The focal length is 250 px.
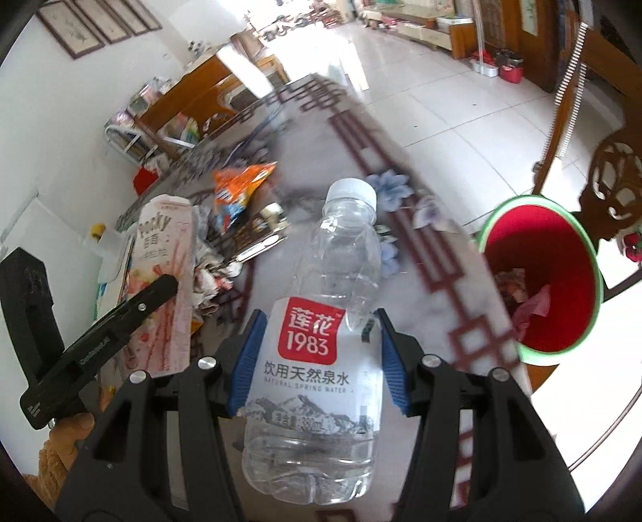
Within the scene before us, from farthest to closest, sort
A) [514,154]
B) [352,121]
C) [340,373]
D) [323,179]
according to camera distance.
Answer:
[514,154] > [352,121] > [323,179] > [340,373]

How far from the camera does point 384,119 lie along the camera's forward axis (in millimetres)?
1435

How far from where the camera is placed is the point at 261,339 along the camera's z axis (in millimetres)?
101

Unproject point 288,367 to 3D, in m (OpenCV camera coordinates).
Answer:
(-0.012, 0.045, 0.088)

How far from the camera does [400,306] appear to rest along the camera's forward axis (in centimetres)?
23.1

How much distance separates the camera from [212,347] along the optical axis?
0.987 ft

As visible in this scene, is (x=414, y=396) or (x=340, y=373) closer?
(x=414, y=396)

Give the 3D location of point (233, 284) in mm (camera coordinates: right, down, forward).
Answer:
(-120, 46, 331)

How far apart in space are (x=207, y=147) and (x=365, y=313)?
0.651 meters

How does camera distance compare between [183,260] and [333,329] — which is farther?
[183,260]

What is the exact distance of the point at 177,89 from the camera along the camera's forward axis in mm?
516

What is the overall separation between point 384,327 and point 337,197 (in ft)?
0.328

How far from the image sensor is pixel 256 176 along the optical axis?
0.374 meters

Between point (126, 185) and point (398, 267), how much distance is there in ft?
3.881

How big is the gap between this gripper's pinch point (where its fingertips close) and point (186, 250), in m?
0.129

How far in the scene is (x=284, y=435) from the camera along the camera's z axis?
2.89 inches

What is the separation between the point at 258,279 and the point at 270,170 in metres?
0.182

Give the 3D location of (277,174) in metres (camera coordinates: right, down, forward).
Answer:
(-0.069, -0.128, 0.392)

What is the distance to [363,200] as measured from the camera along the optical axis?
167 millimetres

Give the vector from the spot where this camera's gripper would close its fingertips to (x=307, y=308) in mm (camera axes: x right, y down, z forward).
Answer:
(-6, -12, -24)

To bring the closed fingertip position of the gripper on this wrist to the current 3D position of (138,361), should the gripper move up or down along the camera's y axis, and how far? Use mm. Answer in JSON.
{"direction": "down", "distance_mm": 49}

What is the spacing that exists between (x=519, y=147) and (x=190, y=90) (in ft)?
5.174

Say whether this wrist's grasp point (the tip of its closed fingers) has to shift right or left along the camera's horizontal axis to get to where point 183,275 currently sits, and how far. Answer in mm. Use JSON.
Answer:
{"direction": "left", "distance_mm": 110}

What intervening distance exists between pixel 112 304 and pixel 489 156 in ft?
5.460

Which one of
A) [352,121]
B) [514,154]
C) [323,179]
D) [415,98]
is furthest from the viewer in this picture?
[415,98]

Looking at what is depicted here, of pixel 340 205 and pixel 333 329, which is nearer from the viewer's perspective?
pixel 333 329

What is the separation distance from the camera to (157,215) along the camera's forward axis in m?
0.182
